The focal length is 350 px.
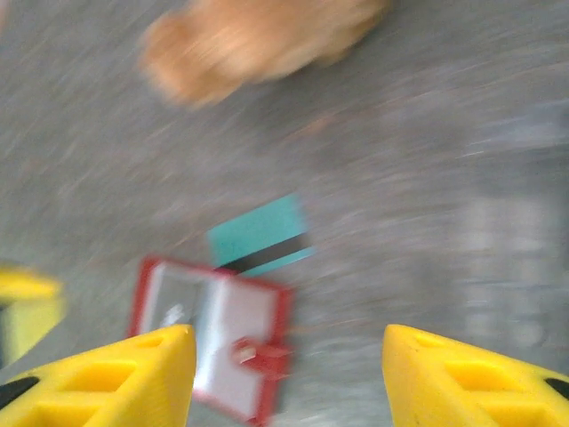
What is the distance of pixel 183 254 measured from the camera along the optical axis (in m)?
0.320

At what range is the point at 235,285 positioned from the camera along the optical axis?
0.934ft

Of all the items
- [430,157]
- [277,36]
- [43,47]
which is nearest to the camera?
[277,36]

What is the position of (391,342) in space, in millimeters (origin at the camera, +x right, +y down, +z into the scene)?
(26, 33, 85)

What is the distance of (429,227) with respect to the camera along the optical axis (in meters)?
0.247

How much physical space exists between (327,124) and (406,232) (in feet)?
0.361

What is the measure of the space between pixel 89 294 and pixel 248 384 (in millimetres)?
204

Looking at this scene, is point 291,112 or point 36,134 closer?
point 291,112

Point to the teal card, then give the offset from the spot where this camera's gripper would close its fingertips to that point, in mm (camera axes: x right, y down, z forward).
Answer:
[262,236], offset (-22, -14, 200)

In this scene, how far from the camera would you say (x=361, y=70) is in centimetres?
28.8

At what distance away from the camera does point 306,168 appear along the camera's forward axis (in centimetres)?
29.0

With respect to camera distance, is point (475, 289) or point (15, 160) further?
point (15, 160)

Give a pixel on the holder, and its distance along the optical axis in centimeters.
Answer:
(213, 347), 28.0 centimeters

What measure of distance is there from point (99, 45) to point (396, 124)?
1.240 feet

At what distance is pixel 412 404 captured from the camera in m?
0.073

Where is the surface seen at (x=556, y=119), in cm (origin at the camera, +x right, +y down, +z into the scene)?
(17.9, -6.1, 22.9)

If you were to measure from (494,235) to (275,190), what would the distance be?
167 mm

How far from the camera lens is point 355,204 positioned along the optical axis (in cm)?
27.0

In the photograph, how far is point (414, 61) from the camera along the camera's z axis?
27.3cm
